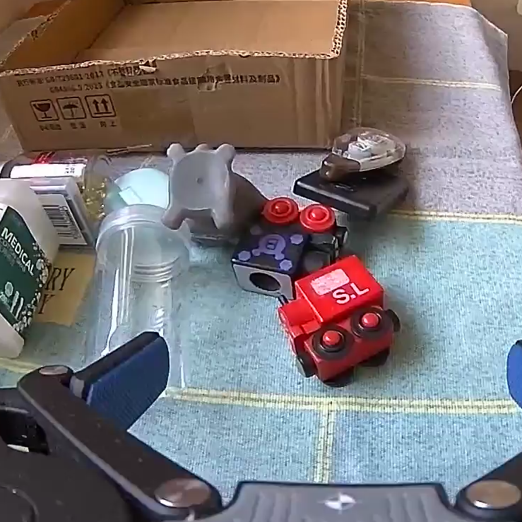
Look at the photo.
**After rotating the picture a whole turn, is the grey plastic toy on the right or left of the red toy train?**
left

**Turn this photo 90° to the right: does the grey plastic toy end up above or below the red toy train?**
above

